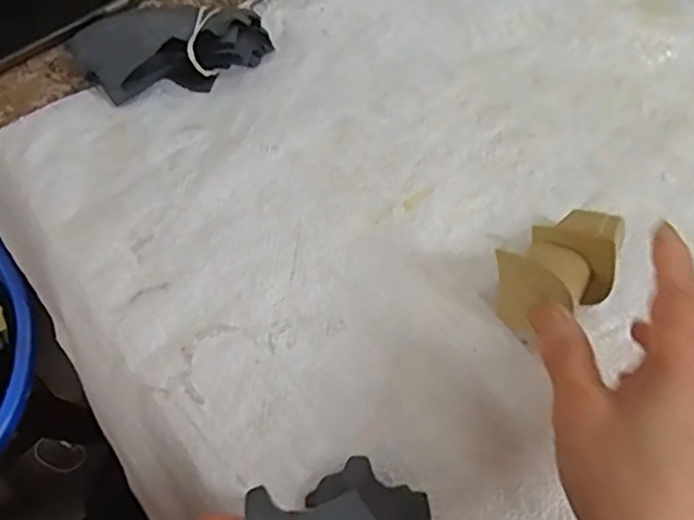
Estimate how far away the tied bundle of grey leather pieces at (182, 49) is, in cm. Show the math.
Edge pixels: (75, 64), (268, 33)
Physical size ≈ 13.0 cm
Apparent size = √((268 − 75)² + (64 − 33)²) = 195 px
Focal length ≈ 640 px
Distance = focal length × physical size ÷ apparent size = 640 × 13.0 ÷ 195 = 42.7 cm
